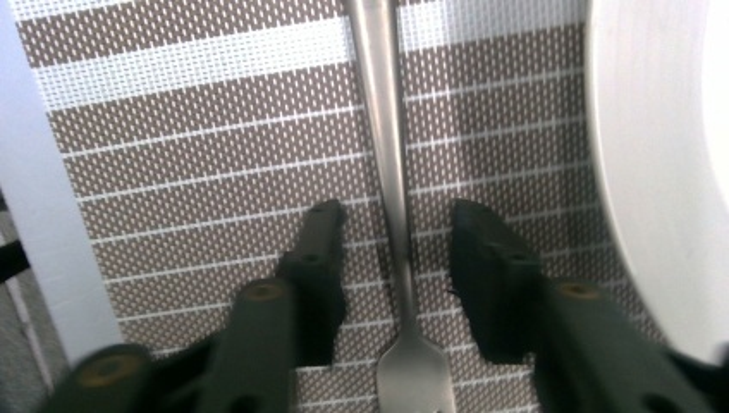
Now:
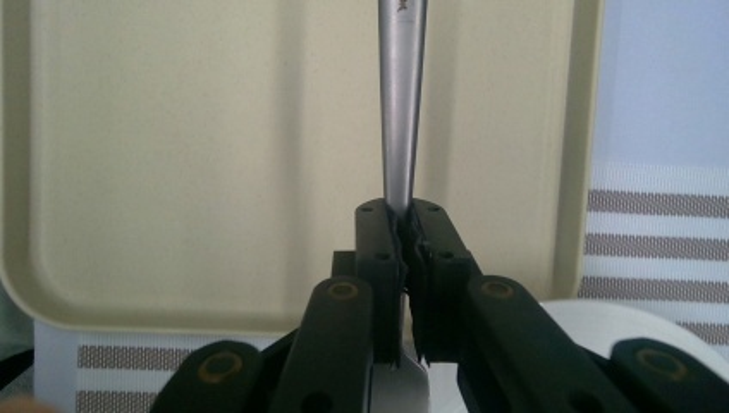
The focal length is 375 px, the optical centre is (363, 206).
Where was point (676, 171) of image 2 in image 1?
out of view
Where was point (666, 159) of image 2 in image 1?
out of view
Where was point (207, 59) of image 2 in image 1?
out of view
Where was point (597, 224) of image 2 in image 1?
out of view
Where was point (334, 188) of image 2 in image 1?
out of view
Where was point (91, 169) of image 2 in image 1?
out of view
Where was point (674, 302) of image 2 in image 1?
out of view
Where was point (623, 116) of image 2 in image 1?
out of view
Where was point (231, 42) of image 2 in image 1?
out of view
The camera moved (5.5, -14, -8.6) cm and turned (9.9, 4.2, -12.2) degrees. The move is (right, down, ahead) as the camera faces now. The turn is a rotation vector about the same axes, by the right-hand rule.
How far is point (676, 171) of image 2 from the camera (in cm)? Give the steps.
Same point in image 1: out of view, so can't triangulate
Estimated depth: about 19.7 cm
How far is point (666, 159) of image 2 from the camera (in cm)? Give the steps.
Same point in image 1: out of view, so can't triangulate
Estimated depth: about 19.6 cm
